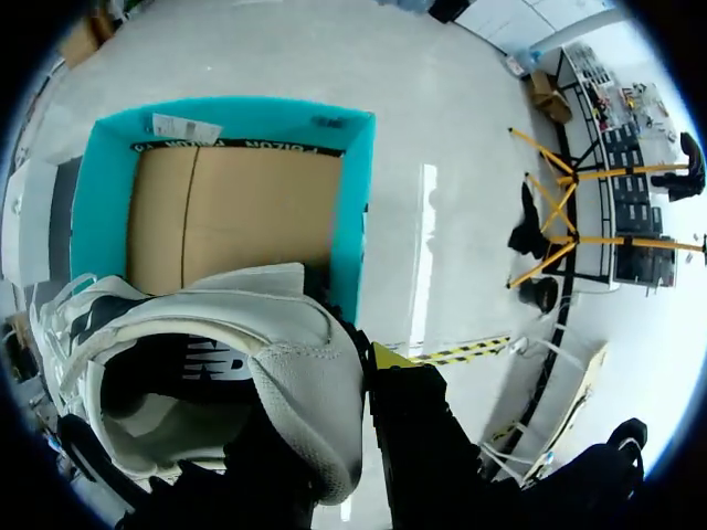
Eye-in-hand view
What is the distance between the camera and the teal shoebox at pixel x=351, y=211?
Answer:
Looks like 10.4 in.
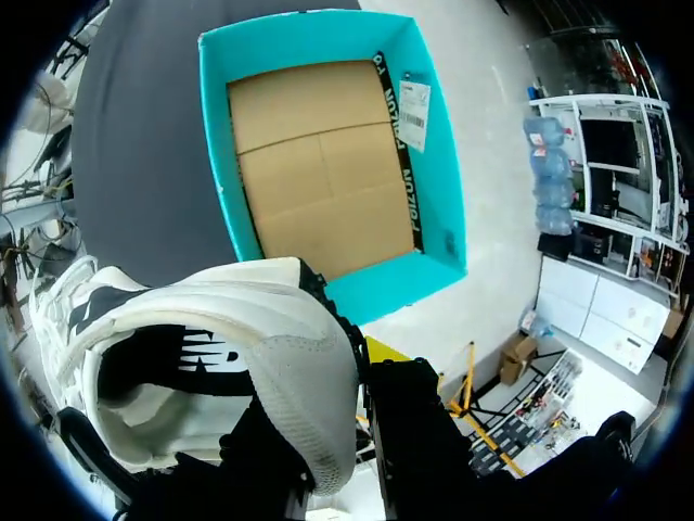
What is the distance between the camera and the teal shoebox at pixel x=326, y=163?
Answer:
Looks like 13.9 in.
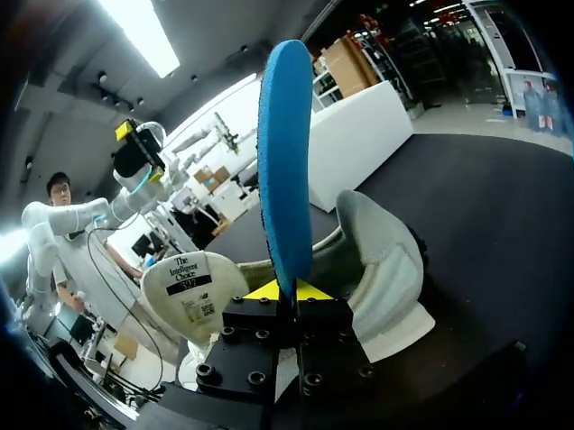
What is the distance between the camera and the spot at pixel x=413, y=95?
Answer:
Looks like 87.8 in.
